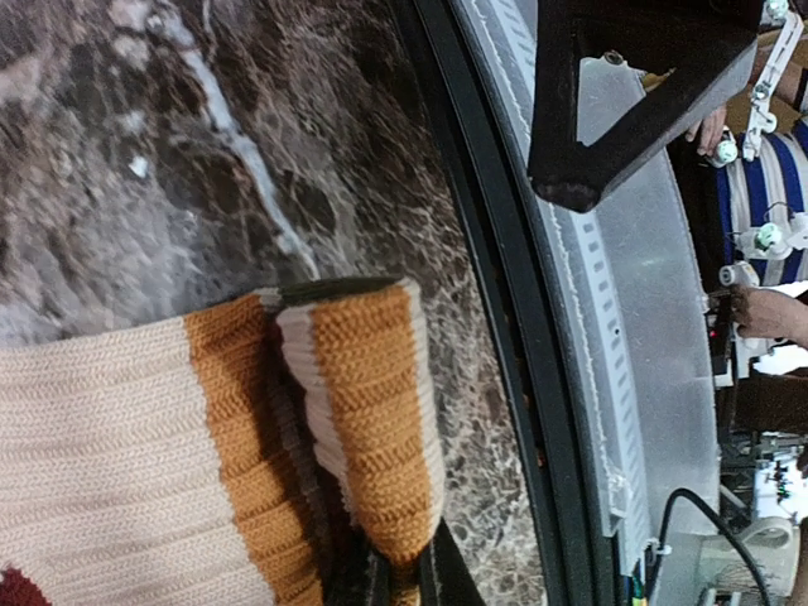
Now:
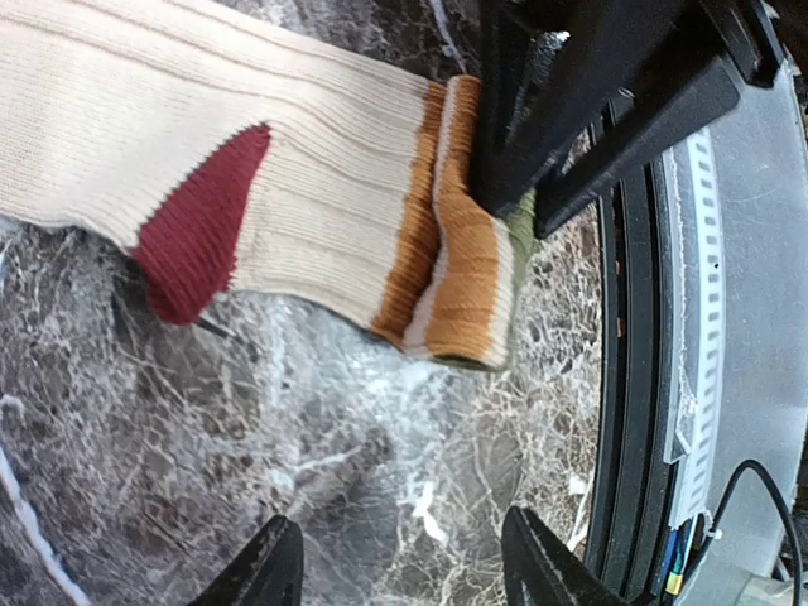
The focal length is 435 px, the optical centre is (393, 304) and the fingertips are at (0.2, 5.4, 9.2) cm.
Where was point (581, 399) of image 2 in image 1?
[518, 552]
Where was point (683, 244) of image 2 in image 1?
[586, 337]
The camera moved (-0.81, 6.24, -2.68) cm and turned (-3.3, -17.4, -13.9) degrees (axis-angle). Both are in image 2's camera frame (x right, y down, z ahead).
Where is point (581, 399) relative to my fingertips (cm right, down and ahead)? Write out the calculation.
Match in image 1: (518, 552)
Lens distortion: too large to triangulate
Depth ≈ 15.6 cm
Right of the camera ≈ 7.3 cm
Down from the camera ≈ 3.7 cm
Offset = (right, down, depth) - fingertips = (7.3, 3.7, 15.6) - (0.2, 5.4, 9.2) = (7.1, -1.7, 6.4) cm
Would the fingertips close on that exact spot? no
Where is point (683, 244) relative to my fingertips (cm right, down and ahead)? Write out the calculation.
Match in image 1: (586, 337)
Lens distortion: too large to triangulate
Depth ≈ 18.1 cm
Right of the camera ≈ 14.4 cm
Down from the camera ≈ -3.0 cm
Offset = (right, down, depth) - fingertips = (14.4, -3.0, 18.1) - (0.2, 5.4, 9.2) = (14.2, -8.4, 8.9) cm
Would the fingertips close on that exact spot? no
